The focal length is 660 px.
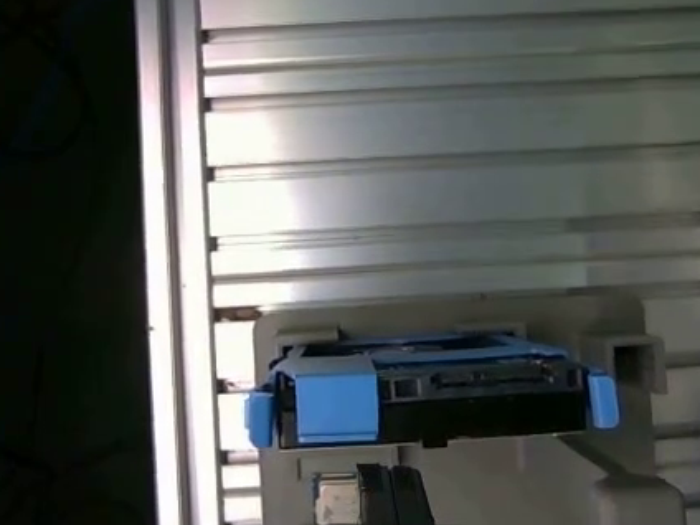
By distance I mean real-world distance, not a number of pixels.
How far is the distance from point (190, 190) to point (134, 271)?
87.7 centimetres

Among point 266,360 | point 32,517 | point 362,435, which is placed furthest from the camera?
point 32,517

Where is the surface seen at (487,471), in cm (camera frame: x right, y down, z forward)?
(7.5, 11.4, 36.0)

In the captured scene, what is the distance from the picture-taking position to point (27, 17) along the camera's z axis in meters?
1.189

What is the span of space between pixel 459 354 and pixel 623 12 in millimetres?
249

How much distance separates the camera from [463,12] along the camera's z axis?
372 mm

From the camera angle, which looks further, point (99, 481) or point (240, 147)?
point (99, 481)

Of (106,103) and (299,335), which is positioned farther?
(106,103)

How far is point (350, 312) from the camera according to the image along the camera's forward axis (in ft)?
1.195

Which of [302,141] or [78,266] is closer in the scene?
[302,141]

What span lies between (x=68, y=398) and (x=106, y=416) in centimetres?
7.6

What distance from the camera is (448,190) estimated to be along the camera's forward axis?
1.214 feet

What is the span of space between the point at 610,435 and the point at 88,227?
1.045 metres

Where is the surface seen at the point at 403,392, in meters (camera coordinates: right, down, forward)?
(0.017, 0.042, 0.213)

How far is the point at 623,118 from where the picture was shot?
0.372 metres

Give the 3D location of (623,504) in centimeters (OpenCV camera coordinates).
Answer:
(9.3, 8.2, 22.3)

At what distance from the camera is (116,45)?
119.7 cm

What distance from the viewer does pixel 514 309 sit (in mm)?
365

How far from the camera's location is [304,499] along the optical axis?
35.3cm

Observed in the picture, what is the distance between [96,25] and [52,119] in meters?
0.194

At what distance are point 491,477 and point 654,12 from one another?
282 millimetres

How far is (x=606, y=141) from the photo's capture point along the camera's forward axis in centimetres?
37.1

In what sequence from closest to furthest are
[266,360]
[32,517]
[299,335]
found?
[299,335] → [266,360] → [32,517]
